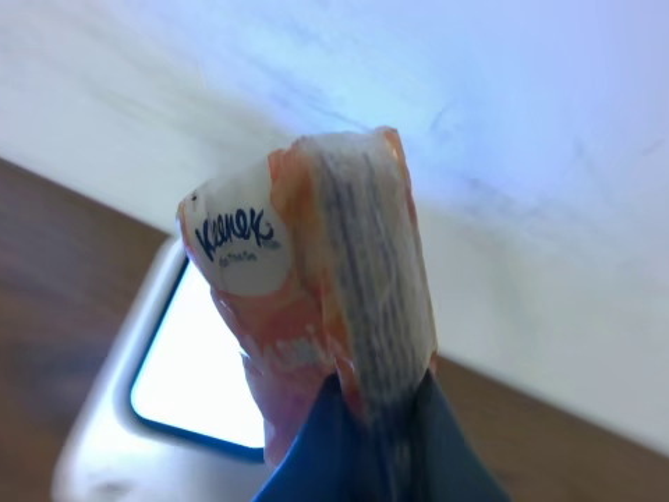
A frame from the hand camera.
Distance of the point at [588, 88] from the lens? About 168 millimeters from the camera.
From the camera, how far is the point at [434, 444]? The camera is 66 millimeters from the point at [434, 444].
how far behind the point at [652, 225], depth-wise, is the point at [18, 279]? It's 52 millimeters deeper.
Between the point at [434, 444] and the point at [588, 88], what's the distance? Around 162 millimeters.
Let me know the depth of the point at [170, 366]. Depth: 190 millimeters.
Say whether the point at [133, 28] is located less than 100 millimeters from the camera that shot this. No.
